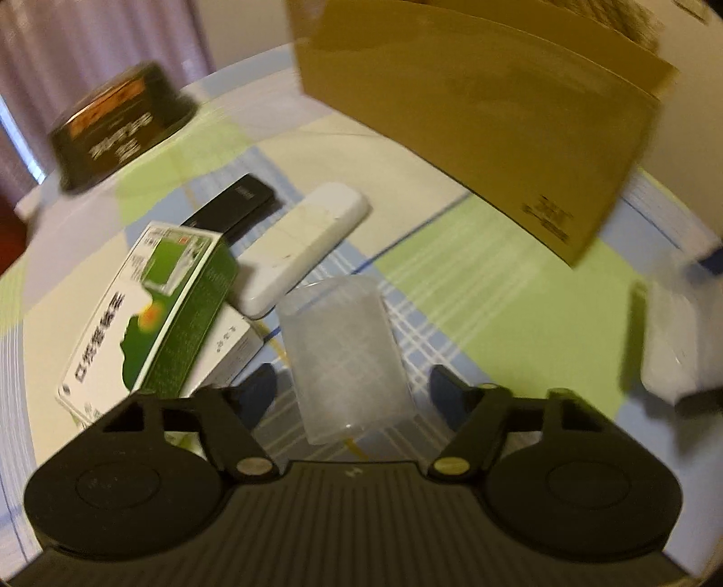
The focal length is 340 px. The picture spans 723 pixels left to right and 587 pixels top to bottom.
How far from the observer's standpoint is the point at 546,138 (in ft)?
0.497

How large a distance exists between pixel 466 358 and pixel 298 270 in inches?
4.21

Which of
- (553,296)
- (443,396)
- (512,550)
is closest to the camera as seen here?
(512,550)

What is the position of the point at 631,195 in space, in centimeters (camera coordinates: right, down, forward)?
(25.9, -8.6, 22.4)

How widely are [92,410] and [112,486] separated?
0.099 metres

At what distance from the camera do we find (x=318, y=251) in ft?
0.665

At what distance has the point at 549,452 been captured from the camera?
0.188 ft

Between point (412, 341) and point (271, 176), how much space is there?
175 millimetres

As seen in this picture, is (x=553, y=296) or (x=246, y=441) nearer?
(x=246, y=441)

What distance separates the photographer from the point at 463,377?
0.162m

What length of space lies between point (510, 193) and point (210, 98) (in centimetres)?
38.8

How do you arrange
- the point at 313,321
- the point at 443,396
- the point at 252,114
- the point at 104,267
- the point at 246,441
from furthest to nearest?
the point at 252,114, the point at 104,267, the point at 313,321, the point at 443,396, the point at 246,441

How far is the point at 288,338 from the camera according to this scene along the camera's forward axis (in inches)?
6.13

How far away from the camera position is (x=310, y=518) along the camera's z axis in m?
0.044

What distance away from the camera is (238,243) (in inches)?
8.72

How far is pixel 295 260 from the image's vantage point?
19.4cm

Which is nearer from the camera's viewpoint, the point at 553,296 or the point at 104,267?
the point at 553,296

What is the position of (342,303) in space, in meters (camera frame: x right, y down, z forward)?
(-0.005, 0.007, 0.158)

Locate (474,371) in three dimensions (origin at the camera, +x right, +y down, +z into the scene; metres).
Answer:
(0.063, 0.043, 0.163)

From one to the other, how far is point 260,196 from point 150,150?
0.212 metres

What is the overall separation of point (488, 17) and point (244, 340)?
1.389ft

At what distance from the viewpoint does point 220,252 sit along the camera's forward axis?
157 millimetres

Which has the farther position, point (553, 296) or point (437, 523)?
point (553, 296)
